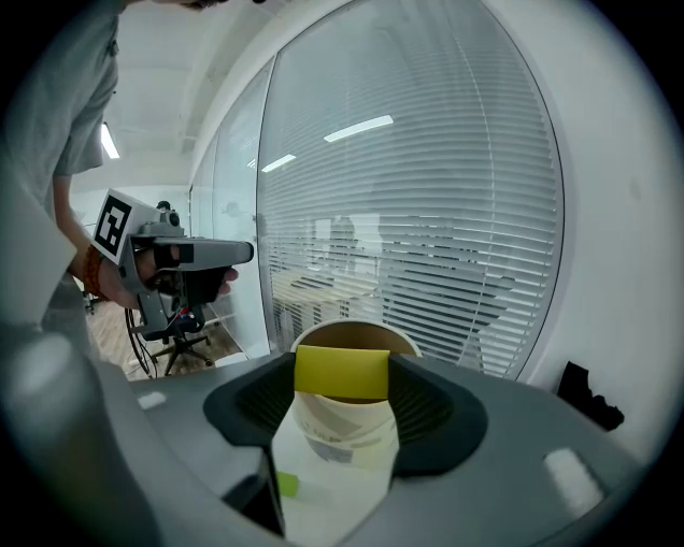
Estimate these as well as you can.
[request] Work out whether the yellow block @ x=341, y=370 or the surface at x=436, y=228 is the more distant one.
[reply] surface at x=436, y=228
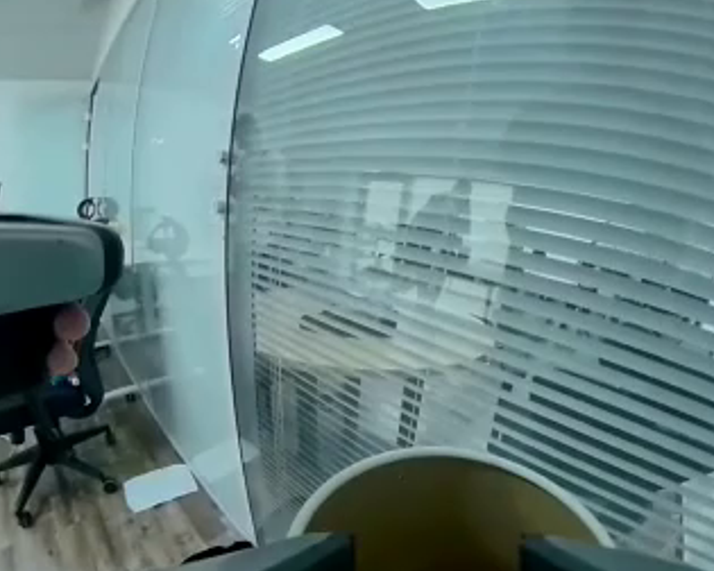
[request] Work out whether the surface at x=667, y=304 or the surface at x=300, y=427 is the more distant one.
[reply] surface at x=300, y=427
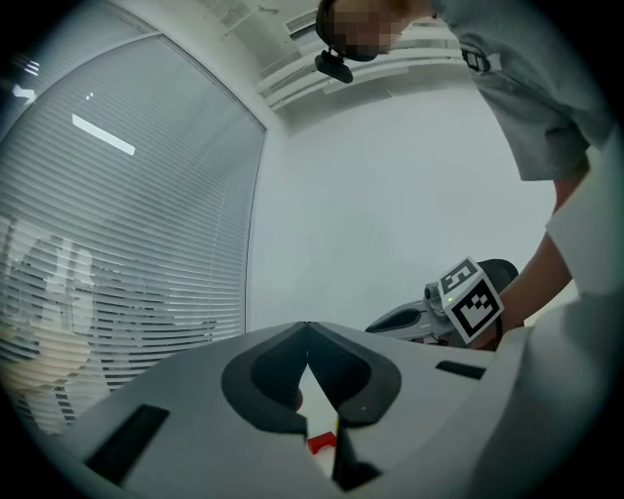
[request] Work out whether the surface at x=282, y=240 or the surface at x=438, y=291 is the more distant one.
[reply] surface at x=282, y=240
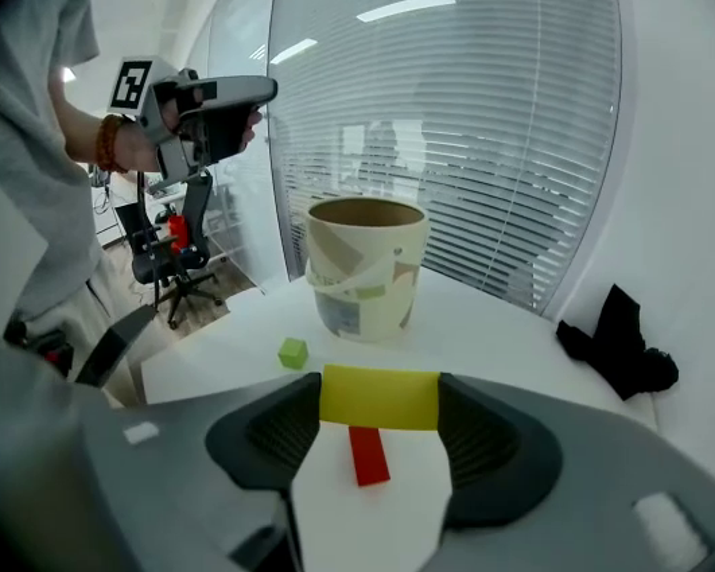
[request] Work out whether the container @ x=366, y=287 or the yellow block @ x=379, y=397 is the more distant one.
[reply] container
